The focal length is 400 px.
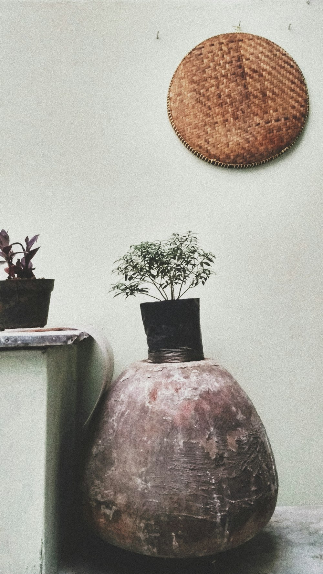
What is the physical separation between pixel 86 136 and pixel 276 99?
76 centimetres

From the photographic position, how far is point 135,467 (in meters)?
1.02

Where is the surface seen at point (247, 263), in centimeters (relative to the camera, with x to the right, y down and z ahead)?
(34, -9, 157)

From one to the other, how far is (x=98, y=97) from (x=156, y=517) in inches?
57.8

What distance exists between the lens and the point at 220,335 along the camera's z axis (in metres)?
1.54

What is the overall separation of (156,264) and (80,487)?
67 centimetres

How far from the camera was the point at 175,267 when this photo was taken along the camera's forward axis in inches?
48.3

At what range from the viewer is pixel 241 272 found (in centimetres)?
156

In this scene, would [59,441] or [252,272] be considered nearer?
[59,441]

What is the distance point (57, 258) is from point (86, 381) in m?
0.48

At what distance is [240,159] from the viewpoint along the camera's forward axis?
1550mm

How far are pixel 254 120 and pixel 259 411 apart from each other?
1.12 meters

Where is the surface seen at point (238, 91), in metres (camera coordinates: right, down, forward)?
(0.30, -0.77, 1.57)

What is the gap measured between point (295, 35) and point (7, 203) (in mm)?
1348

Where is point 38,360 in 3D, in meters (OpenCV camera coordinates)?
(-0.31, 0.19, 1.02)

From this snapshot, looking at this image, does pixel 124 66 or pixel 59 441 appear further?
pixel 124 66

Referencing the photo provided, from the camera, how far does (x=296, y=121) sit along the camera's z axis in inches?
61.8

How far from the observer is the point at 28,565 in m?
0.98

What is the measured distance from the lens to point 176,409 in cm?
105

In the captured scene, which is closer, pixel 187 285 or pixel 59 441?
pixel 59 441

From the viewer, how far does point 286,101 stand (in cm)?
157
